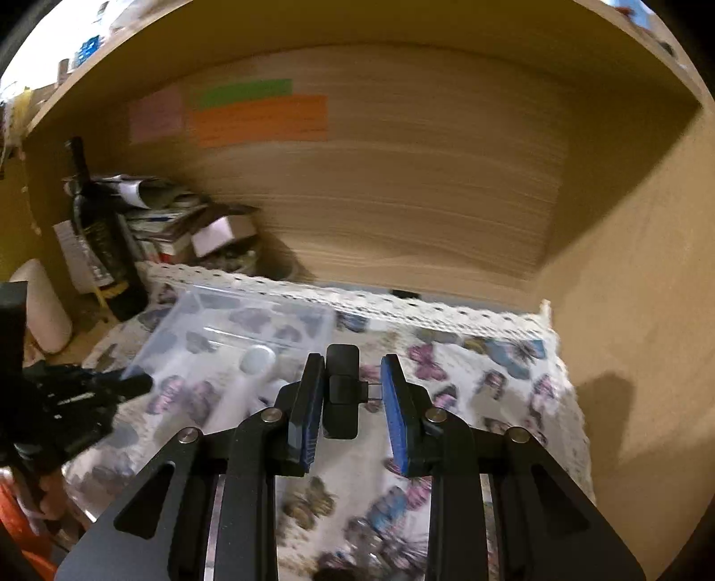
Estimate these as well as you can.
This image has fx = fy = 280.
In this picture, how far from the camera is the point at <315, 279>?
Approx. 17.2 in.
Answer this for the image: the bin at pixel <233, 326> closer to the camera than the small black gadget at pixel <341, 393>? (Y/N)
N.
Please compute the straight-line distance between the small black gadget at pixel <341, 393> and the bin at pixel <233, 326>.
Approx. 9.7 in.
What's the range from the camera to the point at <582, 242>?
Approx. 8.7 in.
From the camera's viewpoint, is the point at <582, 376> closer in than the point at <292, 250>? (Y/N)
Y.
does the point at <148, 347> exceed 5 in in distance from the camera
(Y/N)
Y.
